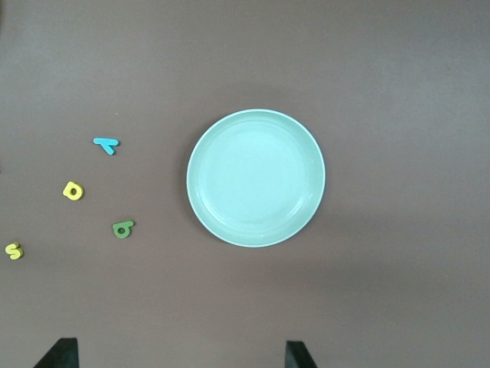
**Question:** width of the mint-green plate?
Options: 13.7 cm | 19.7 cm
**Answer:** 19.7 cm

